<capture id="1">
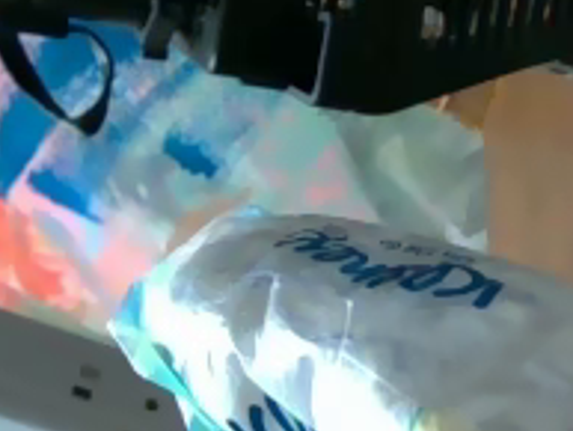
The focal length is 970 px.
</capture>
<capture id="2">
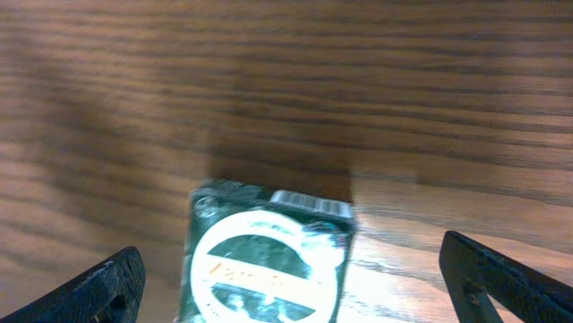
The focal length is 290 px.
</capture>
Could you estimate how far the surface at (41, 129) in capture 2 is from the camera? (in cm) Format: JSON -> {"result_cm": 14.5}
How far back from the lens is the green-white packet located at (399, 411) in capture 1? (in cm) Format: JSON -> {"result_cm": 7.9}
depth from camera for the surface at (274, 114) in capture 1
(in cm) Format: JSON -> {"result_cm": 105.2}
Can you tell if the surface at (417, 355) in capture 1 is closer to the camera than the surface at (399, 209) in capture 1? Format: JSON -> {"result": true}
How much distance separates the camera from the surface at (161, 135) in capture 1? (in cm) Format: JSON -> {"result_cm": 108.3}
